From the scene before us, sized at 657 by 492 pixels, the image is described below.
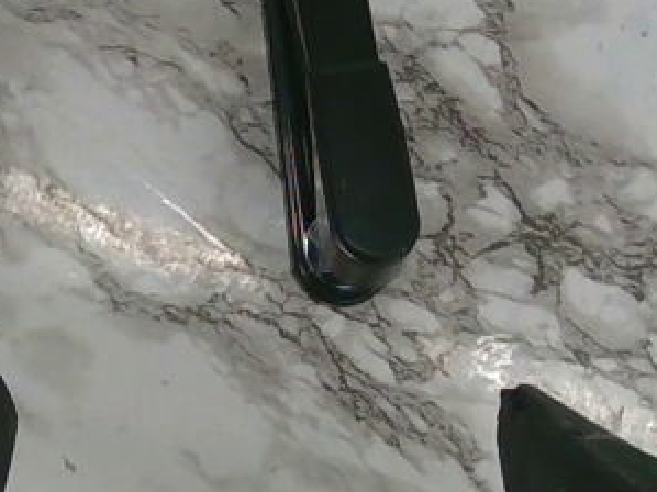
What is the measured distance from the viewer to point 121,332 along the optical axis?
30.5cm

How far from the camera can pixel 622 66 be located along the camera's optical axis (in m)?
0.342

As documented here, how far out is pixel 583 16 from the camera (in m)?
0.341

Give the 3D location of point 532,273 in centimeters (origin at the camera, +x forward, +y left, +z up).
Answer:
(33.0, -7.7, -1.1)

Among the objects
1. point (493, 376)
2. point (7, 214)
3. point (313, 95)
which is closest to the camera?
point (313, 95)

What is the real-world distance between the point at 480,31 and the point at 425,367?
12.9 centimetres

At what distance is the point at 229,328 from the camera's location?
0.311m

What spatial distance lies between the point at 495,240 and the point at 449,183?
0.028 metres

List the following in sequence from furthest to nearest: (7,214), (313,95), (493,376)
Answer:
(493,376) → (7,214) → (313,95)

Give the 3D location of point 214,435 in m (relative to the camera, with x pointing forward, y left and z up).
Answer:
(0.308, 0.042, -0.069)

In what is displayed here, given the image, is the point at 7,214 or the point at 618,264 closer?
the point at 7,214

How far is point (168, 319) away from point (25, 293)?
2.02 inches

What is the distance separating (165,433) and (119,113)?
0.117 metres

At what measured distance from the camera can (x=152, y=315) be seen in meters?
0.307

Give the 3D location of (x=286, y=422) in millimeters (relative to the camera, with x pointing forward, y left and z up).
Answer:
(312, 15, -65)

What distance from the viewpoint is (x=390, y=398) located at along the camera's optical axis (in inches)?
12.55

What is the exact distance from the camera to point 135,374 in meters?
0.305

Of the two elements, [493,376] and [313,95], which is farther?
[493,376]

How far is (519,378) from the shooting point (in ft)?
1.072

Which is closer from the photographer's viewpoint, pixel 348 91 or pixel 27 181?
pixel 348 91

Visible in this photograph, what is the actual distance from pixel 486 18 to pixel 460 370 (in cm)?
13.4

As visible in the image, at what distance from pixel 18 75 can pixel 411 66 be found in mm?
144

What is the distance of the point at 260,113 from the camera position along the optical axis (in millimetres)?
319
